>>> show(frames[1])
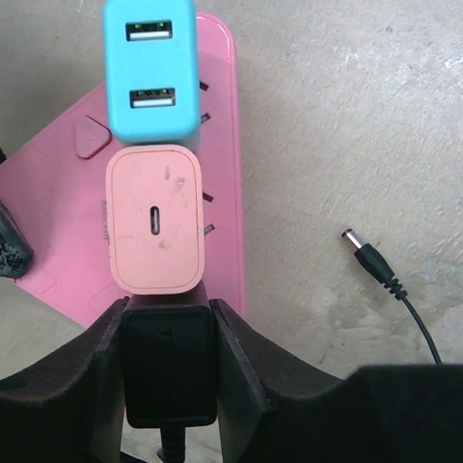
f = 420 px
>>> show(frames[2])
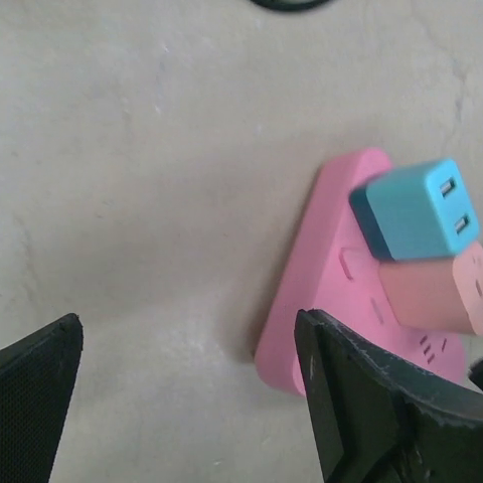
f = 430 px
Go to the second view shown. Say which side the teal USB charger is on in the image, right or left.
right

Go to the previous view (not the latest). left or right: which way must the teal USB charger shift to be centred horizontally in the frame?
right

